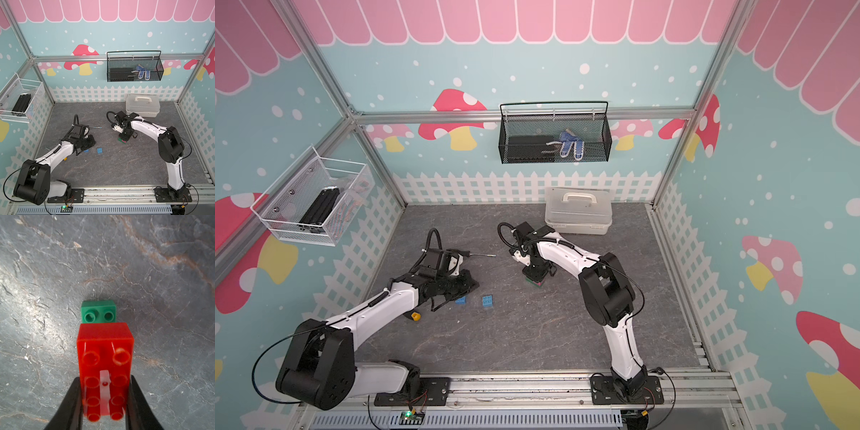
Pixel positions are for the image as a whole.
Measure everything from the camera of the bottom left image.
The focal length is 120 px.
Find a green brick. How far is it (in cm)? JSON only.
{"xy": [98, 311], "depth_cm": 10.8}
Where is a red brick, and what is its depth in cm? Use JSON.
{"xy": [105, 345], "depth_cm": 7.0}
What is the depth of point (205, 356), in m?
0.161
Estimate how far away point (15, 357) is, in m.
0.140
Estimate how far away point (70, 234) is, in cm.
10.2
